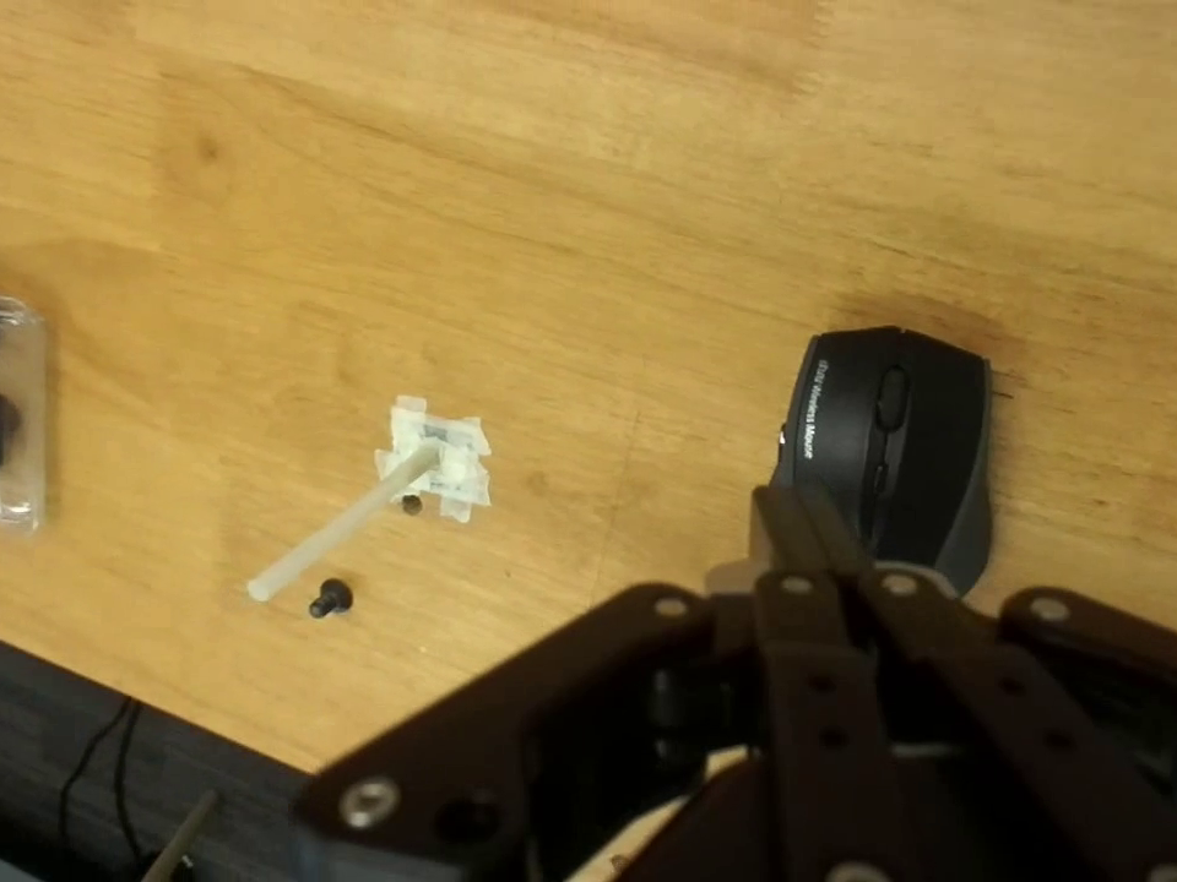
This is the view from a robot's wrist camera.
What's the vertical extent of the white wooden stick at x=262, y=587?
3.9 inches
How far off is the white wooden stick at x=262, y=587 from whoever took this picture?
10.4 inches
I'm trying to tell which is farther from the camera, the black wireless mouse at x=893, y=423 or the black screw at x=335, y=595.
The black screw
